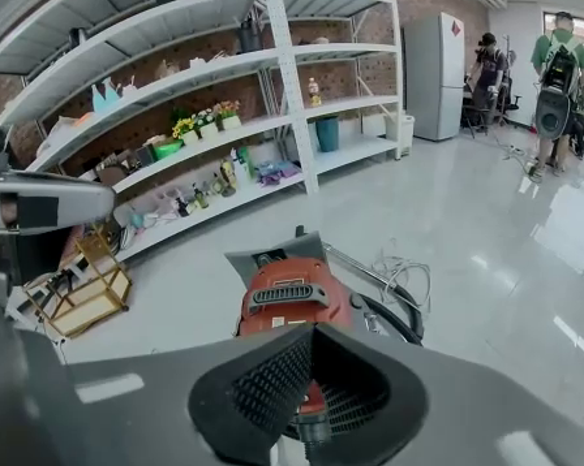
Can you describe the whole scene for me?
A dark gripper is in the foreground of a bright room with a shiny pale floor, and a red machine with a black hose sits just beyond it. Long shelves along a brick wall hold bottles, potted flowers and other items. Two people are standing in the background on the right.
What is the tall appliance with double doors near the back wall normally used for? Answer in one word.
Refrigeration
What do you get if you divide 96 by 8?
12
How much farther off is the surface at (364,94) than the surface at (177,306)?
75.8 cm
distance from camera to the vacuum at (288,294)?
29.8 cm
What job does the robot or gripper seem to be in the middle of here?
Handling a red machine on the floor
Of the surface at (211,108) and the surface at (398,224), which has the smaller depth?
The surface at (398,224)
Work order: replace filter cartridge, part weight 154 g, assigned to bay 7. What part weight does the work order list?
154 g
